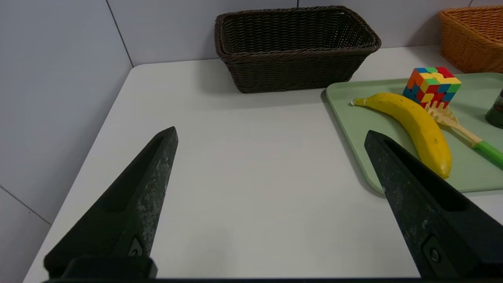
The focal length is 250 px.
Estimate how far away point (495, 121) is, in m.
0.416
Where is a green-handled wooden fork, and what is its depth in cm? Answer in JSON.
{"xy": [442, 115], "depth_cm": 43.4}
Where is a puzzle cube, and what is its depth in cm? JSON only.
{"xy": [432, 87], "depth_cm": 42.0}
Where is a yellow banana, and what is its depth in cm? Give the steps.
Location: (388, 102)
Opposite edges: (374, 95), (451, 158)
Size in the image = sqrt((451 - 374)**2 + (158 - 95)**2) = 99 px
True size ~ 16.3 cm
Depth = focal length * true size / size in the image = 250 * 16.3 / 99 = 41.2 cm
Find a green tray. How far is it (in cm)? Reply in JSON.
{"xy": [476, 174], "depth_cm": 35.5}
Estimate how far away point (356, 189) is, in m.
0.347
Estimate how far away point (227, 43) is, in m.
0.536
